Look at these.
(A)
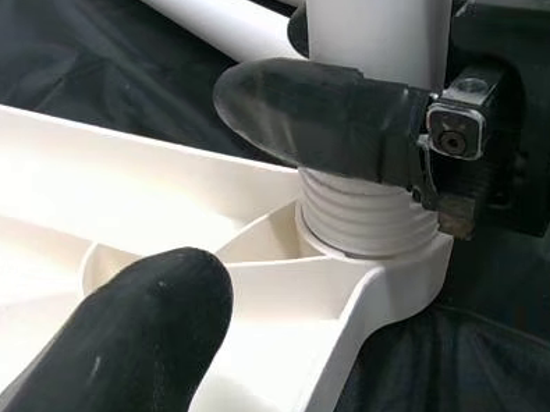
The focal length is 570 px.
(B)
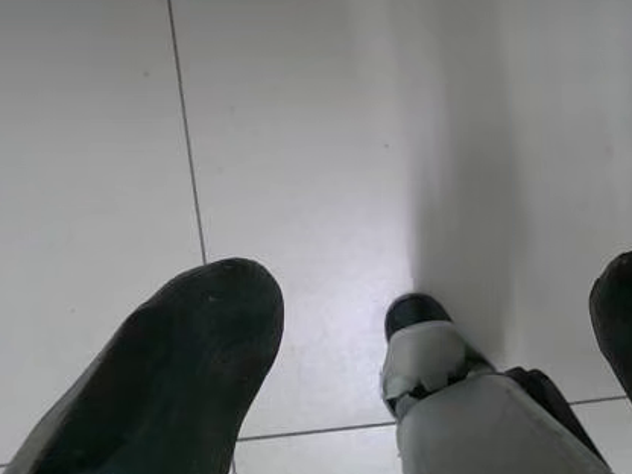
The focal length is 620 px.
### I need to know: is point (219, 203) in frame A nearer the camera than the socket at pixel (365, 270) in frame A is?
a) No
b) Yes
a)

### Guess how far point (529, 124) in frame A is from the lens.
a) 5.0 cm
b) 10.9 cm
b)

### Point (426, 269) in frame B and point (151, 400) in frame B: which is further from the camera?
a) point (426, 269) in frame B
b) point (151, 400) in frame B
a)

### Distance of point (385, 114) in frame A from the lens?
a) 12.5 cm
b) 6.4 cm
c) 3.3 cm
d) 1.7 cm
a)

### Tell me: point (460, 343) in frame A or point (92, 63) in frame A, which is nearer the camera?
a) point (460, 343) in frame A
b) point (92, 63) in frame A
a)

